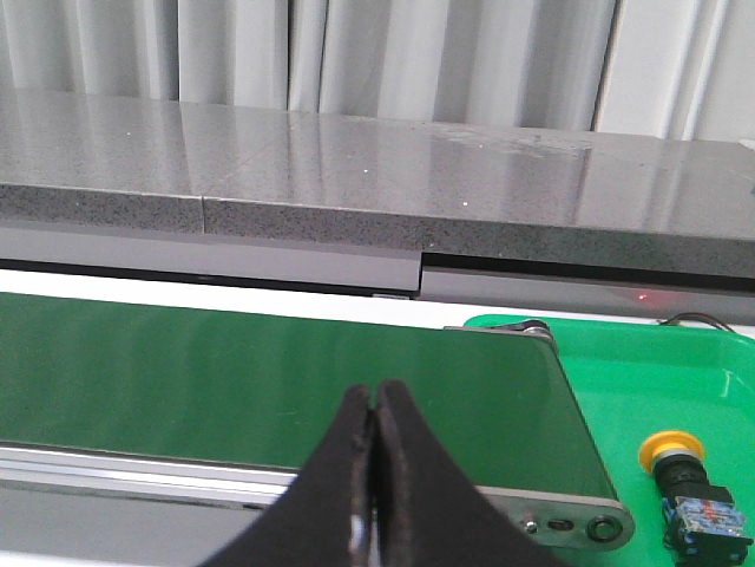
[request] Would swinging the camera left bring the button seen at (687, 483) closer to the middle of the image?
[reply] no
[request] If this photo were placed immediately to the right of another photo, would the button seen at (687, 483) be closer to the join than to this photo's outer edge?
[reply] no
